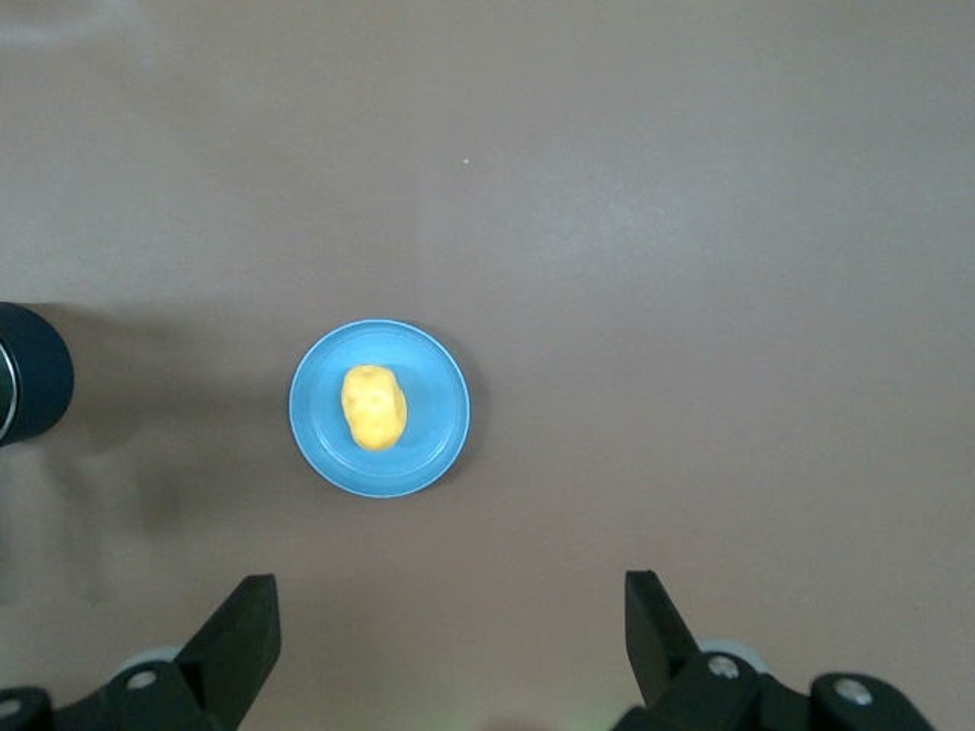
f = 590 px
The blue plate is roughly 0.195 meters across.
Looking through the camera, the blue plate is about 0.654 meters away.
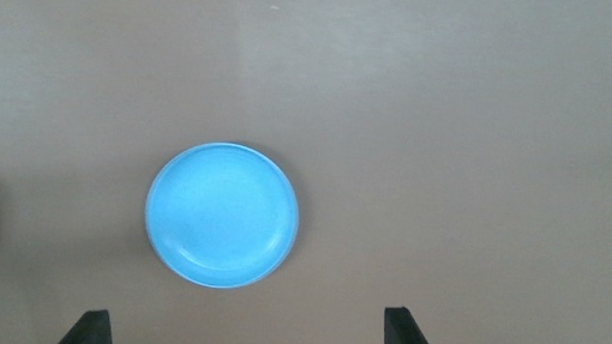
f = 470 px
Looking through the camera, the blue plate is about 0.623 meters away.
